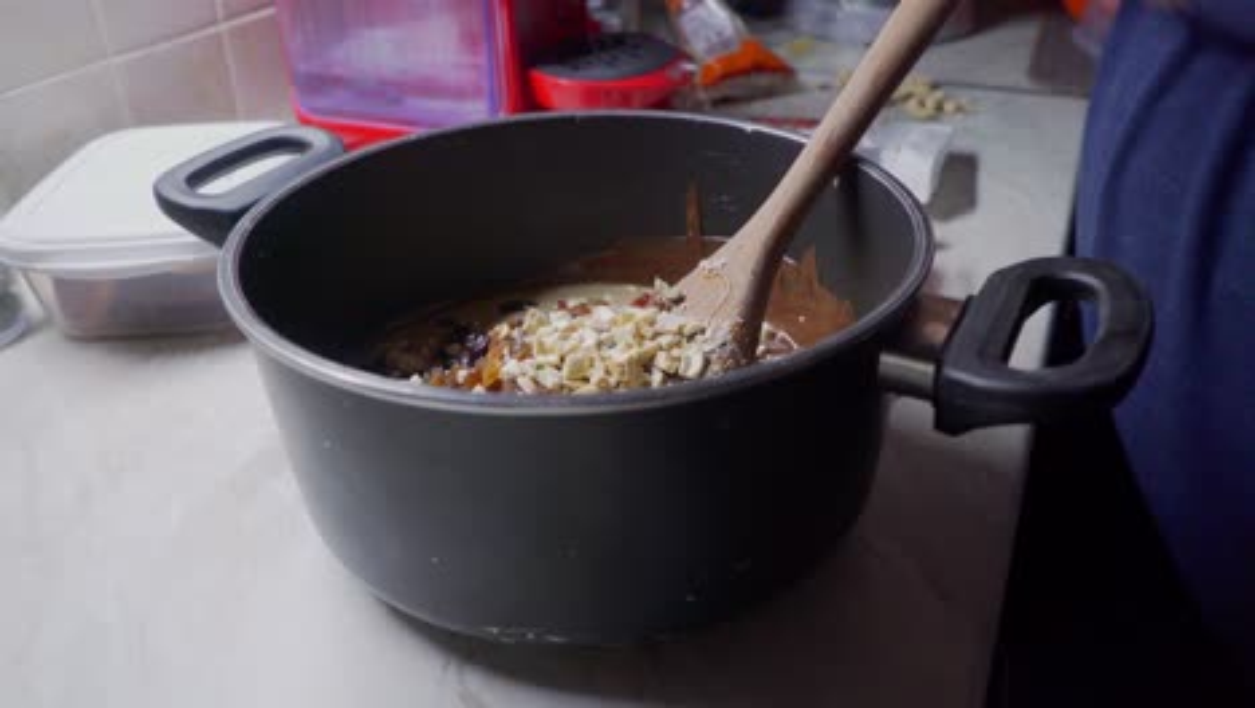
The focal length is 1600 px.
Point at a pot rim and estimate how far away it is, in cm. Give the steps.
Pixel: (561, 400)
Edge pixels: (229, 309), (926, 277)
Span in the image = √((926 - 229)² + (309 - 277)²) = 698 px
Real span ≈ 22.7 cm
Distance = focal length · real span / span in the image = 1600 · 22.7 / 698 = 52.0 cm
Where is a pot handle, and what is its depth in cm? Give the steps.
Pixel: (990, 333)
Edge pixels: (883, 379), (1151, 317)
Span in the image = √((1151 - 883)² + (379 - 317)²) = 275 px
Real span ≈ 9.0 cm
Distance = focal length · real span / span in the image = 1600 · 9.0 / 275 = 52.4 cm
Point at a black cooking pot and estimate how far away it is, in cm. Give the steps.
Pixel: (599, 459)
Edge pixels: (237, 323), (1114, 403)
Span in the image = √((1114 - 237)² + (403 - 323)²) = 881 px
Real span ≈ 29.8 cm
Distance = focal length · real span / span in the image = 1600 · 29.8 / 881 = 54.1 cm
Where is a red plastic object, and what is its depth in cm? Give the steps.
Pixel: (610, 73)
Edge pixels: (532, 81), (690, 63)
Span in the image = √((690 - 532)² + (81 - 63)²) = 159 px
Real span ≈ 9.2 cm
Distance = focal length · real span / span in the image = 1600 · 9.2 / 159 = 92.6 cm
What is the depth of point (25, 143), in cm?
88.8
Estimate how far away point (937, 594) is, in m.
0.621
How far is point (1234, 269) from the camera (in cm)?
69.8
